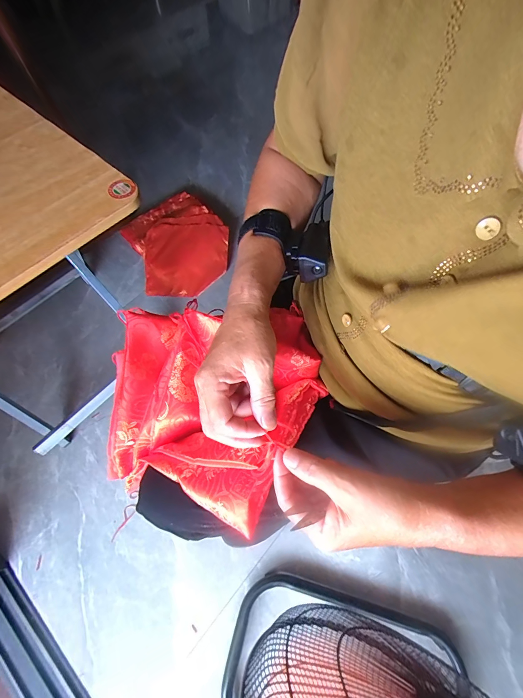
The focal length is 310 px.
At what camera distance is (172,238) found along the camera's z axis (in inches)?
37.85

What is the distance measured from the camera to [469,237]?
19.9cm

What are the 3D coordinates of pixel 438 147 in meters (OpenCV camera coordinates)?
(0.109, -0.124, 0.188)

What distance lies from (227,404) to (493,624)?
826mm

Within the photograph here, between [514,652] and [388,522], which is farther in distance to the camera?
[514,652]

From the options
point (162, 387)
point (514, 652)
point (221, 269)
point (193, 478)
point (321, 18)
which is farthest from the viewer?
point (221, 269)

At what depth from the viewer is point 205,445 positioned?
332 mm

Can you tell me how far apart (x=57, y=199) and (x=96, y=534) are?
68.6 cm

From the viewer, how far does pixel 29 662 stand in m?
0.598

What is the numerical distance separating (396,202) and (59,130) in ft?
1.853

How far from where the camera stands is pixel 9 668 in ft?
1.950

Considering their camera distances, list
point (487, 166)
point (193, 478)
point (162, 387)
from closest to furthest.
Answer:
point (487, 166) < point (193, 478) < point (162, 387)

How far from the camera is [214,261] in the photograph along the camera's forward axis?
980 mm

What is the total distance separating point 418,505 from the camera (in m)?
0.222

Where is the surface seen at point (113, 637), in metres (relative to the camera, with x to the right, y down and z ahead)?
(-0.301, 0.585, 0.623)

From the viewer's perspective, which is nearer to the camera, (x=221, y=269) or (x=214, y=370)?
(x=214, y=370)

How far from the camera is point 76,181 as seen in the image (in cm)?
45.4

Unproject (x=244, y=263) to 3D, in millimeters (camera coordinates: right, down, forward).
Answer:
(-17, -83, 297)

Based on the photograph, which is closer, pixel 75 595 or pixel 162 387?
pixel 162 387

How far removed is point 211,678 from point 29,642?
369 mm

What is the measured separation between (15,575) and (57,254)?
2.316ft

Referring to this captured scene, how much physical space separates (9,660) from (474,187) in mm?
1024

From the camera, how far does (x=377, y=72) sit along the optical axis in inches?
7.86
